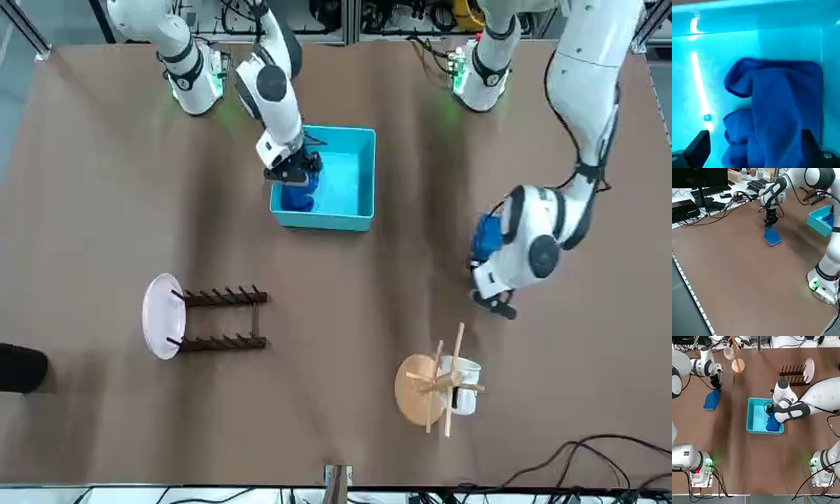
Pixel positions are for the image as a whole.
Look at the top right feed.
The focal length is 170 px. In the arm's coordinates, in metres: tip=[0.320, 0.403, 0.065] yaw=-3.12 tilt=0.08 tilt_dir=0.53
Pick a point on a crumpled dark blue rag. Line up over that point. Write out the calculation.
Crumpled dark blue rag: at (776, 112)
Where the gripper would land: (759, 124)
Gap right in the image ≈ 0.017 m
Gap up in the image ≈ 0.014 m
Image right, in the arm's axes = (cos(yaw), sin(yaw)) = (cos(-3.12), sin(-3.12)) = (-1.000, -0.022)
Image up, in the arm's axes = (-sin(yaw), cos(yaw)) = (0.022, -1.000)
Move = gap right · image right + gap up · image up = 0.017 · (-1.000, -0.022) + 0.014 · (0.022, -1.000) = (-0.017, -0.014) m
Goal = tip + move = (0.320, 0.403) + (-0.017, -0.014) = (0.303, 0.389) m
Length of the move = √((-0.017)² + (-0.014)²) = 0.022 m
Already lined up (within 0.02 m)? 0.022 ≥ 0.02, so no
